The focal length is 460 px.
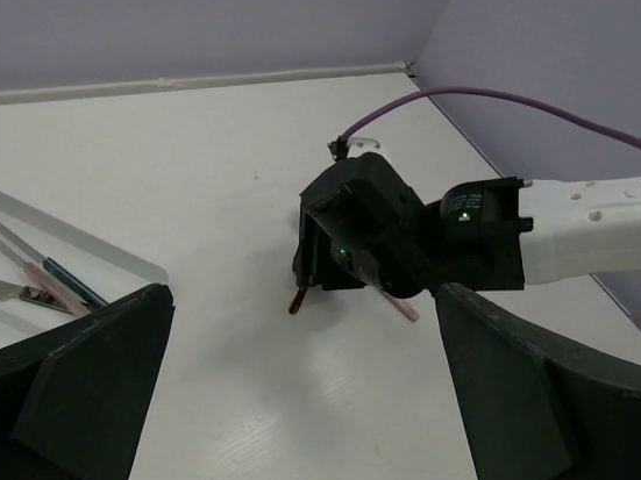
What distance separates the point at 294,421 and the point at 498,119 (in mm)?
700

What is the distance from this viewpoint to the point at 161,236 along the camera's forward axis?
0.52 meters

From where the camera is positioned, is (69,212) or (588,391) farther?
(69,212)

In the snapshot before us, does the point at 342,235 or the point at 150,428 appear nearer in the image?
the point at 342,235

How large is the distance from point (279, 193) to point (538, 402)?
55.5 centimetres

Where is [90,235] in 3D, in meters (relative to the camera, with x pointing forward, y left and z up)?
(0.457, 0.233, 0.005)

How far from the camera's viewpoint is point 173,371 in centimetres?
43.4

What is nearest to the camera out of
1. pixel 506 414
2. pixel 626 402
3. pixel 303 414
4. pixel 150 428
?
pixel 626 402

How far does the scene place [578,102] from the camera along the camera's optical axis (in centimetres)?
74.9

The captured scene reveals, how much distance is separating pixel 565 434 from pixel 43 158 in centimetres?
59.9

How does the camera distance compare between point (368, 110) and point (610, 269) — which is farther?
point (368, 110)

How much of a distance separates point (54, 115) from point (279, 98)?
1.093ft

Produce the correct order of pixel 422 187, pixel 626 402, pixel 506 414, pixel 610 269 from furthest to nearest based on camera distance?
pixel 422 187
pixel 610 269
pixel 506 414
pixel 626 402

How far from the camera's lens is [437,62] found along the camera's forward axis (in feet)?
3.13

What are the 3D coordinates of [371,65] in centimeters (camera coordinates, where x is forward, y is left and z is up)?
(92.9, -10.4, 35.6)

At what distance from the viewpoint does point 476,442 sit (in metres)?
0.12

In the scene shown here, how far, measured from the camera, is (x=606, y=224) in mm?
291

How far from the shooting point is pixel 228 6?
662 millimetres

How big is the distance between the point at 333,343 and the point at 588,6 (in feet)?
2.15

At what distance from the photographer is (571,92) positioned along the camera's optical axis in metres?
0.75

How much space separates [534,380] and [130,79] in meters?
0.72

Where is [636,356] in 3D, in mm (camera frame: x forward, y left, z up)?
(664, -468, -172)

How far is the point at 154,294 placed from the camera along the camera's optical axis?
136 mm
